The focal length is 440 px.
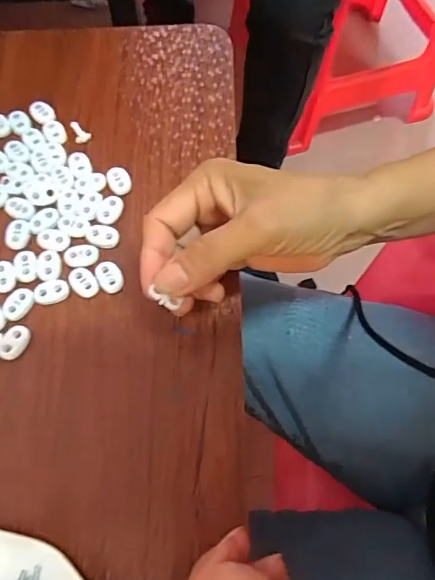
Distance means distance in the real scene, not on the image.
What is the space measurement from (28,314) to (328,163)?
0.888 meters

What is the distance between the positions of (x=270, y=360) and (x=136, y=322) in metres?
0.155

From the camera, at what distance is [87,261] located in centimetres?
29.4

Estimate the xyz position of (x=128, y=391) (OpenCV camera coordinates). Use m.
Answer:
(-0.055, 0.063, 0.267)

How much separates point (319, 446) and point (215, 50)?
1.166ft

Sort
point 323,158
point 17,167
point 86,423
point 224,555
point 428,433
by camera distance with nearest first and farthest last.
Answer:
point 224,555, point 86,423, point 17,167, point 428,433, point 323,158

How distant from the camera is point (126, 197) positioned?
1.042 feet

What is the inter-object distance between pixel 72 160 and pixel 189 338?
162 millimetres

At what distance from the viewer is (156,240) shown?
0.240m

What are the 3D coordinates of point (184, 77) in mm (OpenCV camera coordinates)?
(-28, -174, 368)

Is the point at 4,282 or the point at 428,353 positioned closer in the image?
the point at 4,282

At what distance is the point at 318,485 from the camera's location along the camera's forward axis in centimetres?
44.5

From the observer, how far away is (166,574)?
0.229 m

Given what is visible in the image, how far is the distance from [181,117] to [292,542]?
34.9 cm

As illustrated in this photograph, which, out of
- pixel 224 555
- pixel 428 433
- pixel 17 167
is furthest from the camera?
pixel 428 433

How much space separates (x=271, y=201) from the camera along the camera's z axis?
0.225 m

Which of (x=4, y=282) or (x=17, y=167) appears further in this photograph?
(x=17, y=167)

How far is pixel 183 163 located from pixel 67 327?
0.149 m

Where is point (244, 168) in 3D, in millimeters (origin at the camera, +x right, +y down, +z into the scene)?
(14, -66, 243)

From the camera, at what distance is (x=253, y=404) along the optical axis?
0.412m

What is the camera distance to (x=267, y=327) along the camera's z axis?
0.396 metres

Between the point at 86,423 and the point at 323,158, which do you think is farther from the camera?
the point at 323,158

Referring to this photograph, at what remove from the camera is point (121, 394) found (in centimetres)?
26.6
